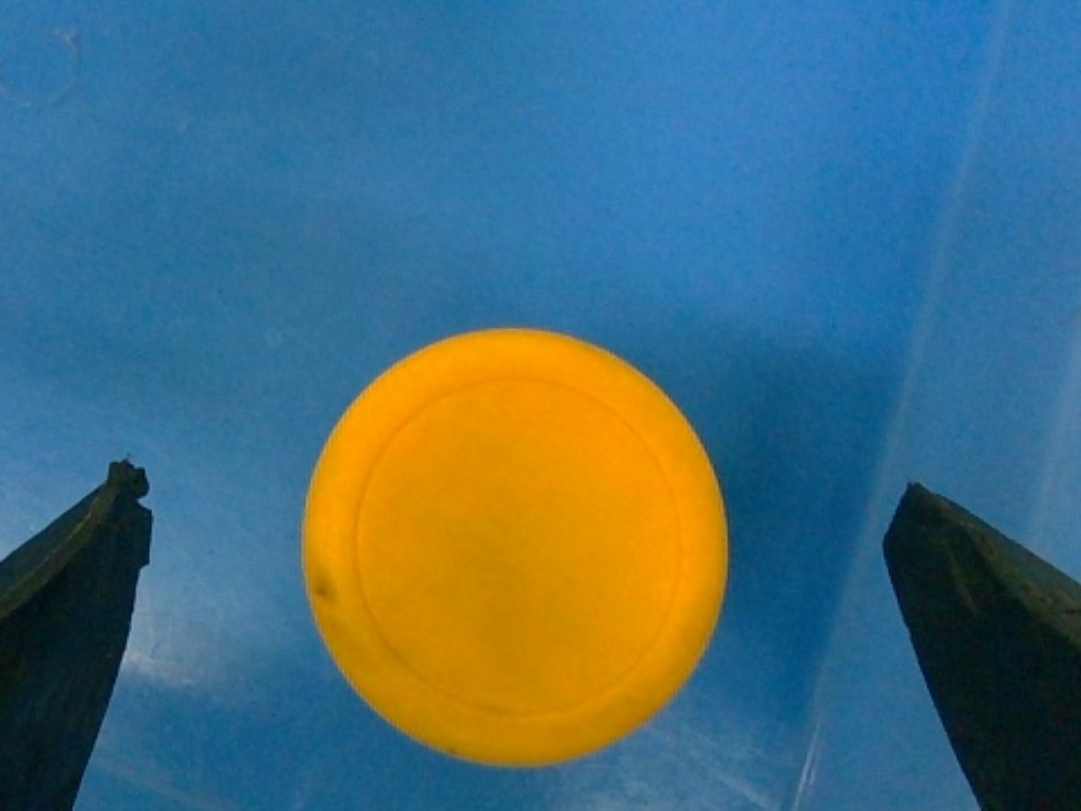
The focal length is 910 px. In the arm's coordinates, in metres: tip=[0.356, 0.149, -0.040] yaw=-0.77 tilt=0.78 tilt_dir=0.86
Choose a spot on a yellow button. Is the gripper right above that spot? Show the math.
Yellow button: pixel (515, 542)
Where the gripper would land: (512, 514)
Gap right in the picture ≈ 0.000 m
Gap up in the picture ≈ -0.003 m
Picture right, in the arm's axes = (cos(yaw), sin(yaw)) = (cos(-0.77), sin(-0.77)) = (0.718, -0.696)
Picture up, in the arm's axes = (-sin(yaw), cos(yaw)) = (0.696, 0.718)
Move = gap right × picture right + gap up × picture up = 0.000 × (0.718, -0.696) + (-0.003) × (0.696, 0.718) = (-0.002, -0.002) m
New position = tip + move = (0.356, 0.149) + (-0.002, -0.002) = (0.354, 0.147) m
Length of the move = √((-0.002)² + (-0.002)²) = 0.003 m
Lined up (within 0.02 m)? 0.003 < 0.02, so yes
